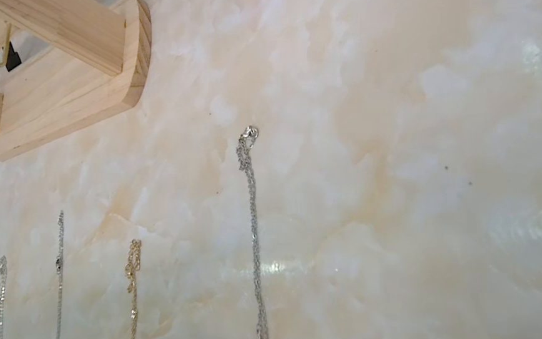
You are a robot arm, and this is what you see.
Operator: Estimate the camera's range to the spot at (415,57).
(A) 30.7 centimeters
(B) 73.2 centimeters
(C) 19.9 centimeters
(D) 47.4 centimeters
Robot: (C)
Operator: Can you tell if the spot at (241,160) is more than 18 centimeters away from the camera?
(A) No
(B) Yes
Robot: (B)
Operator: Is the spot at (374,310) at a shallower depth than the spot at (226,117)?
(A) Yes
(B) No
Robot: (A)
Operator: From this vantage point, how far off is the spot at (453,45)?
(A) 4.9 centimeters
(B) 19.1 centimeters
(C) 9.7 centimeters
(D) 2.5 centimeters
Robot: (B)
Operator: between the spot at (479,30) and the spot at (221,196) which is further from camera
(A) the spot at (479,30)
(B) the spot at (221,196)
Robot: (B)
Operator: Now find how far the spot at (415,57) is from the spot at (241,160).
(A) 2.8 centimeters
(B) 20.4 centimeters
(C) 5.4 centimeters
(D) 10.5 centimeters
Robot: (D)
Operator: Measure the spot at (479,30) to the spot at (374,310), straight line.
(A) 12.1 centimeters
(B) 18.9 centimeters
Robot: (A)
